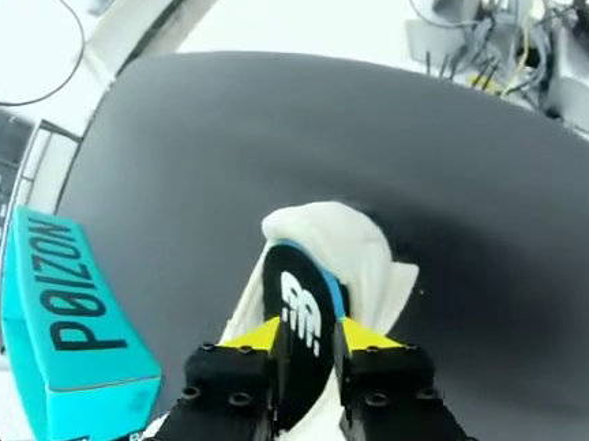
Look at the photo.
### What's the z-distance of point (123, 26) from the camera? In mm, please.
1966 mm

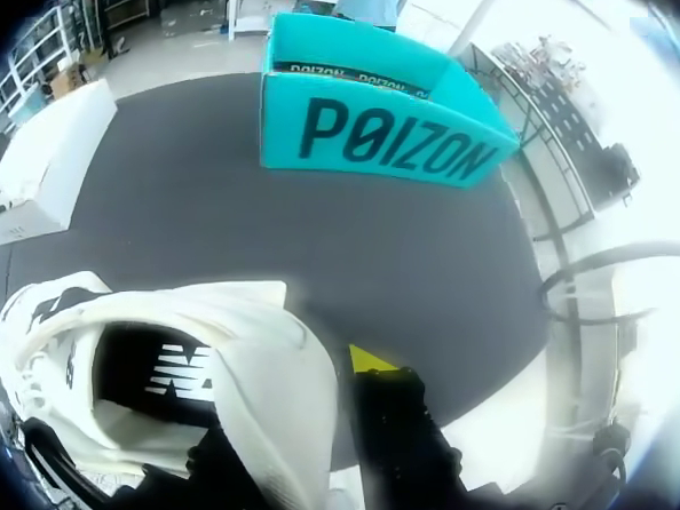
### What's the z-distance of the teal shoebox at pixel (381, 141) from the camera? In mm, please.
292 mm

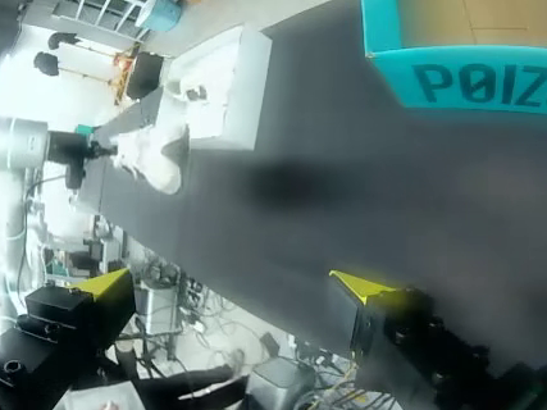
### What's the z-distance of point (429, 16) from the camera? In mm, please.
324 mm

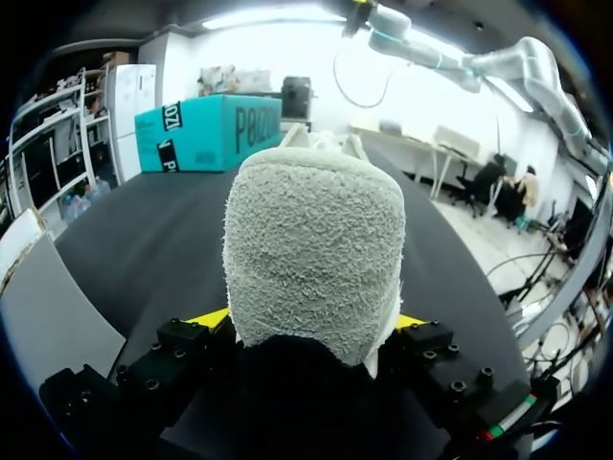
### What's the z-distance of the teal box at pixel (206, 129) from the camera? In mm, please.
311 mm

